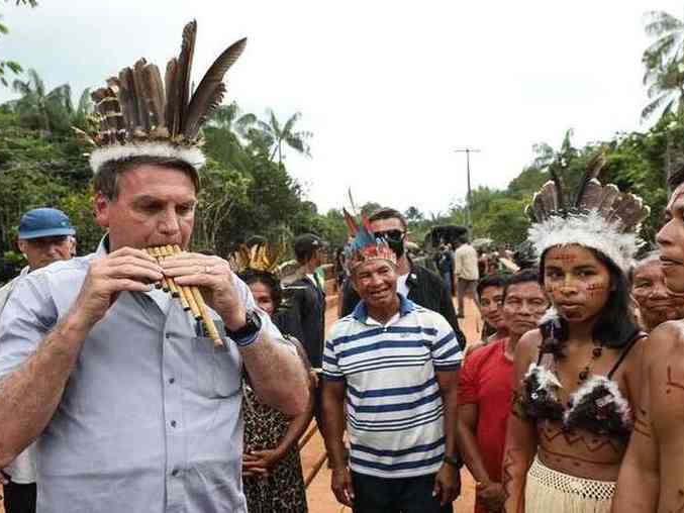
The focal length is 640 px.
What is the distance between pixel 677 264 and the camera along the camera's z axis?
78.9 inches

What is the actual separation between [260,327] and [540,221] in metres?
1.50

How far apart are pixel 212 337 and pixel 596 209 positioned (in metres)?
1.73

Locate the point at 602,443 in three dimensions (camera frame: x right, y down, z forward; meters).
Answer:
(1.01, 0.72, 2.46)

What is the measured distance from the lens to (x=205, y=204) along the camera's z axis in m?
22.4

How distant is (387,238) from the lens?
14.8 ft

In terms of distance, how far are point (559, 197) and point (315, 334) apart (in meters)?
3.33

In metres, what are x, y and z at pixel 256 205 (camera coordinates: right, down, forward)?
(-3.69, -2.20, 27.78)

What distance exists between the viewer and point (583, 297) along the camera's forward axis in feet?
8.52

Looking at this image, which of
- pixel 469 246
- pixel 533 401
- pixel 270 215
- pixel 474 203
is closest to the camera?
pixel 533 401

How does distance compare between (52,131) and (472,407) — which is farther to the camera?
(52,131)

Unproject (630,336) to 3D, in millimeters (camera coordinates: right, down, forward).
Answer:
(1174, 326, 2591)

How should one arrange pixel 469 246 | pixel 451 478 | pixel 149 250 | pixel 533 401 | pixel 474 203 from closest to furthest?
pixel 149 250
pixel 533 401
pixel 451 478
pixel 469 246
pixel 474 203

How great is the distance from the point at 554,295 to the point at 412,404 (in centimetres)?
109

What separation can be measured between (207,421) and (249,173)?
28496 mm

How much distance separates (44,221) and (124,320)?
263 centimetres

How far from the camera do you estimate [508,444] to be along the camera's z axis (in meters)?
2.79

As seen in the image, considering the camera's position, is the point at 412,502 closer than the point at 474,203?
Yes

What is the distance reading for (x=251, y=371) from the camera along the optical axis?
2.11 metres

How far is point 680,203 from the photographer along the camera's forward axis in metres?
2.04

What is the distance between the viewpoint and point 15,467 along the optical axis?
372 cm

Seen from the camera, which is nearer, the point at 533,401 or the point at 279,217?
the point at 533,401

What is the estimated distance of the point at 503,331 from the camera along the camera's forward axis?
4004 millimetres
